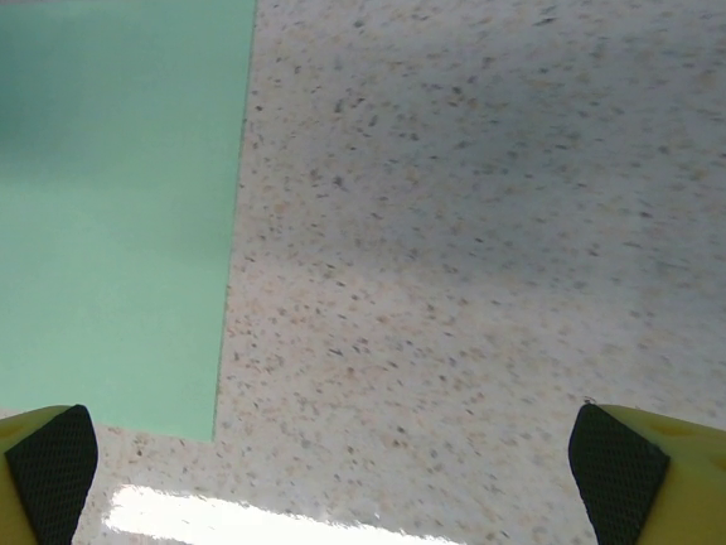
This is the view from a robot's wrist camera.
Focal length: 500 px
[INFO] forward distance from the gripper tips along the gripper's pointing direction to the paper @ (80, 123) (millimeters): 165
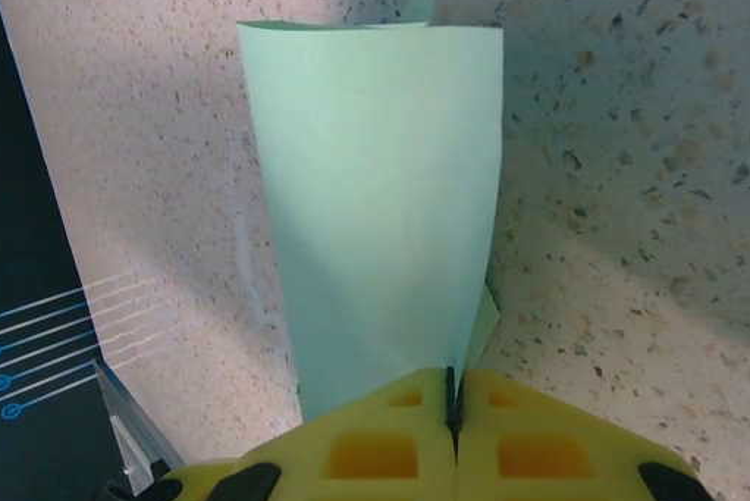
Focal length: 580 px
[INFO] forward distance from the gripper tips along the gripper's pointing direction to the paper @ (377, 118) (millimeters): 39
